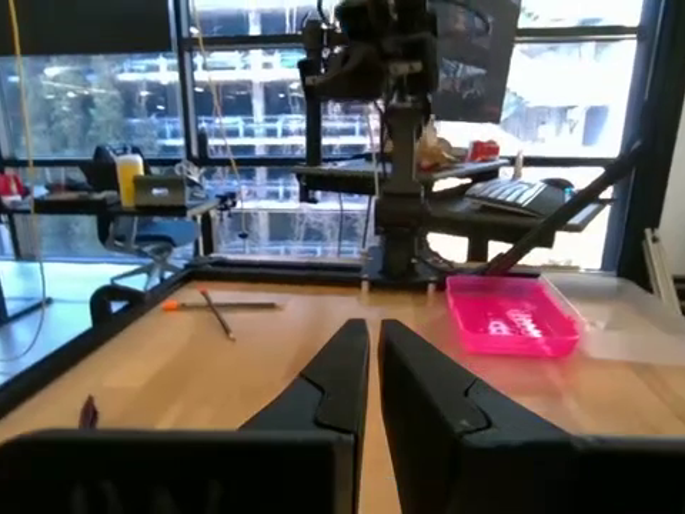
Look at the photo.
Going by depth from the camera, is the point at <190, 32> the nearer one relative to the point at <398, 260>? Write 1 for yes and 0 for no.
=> 0
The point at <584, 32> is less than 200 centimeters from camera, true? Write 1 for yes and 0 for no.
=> 0
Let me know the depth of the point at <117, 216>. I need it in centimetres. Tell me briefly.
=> Looks like 202 centimeters.
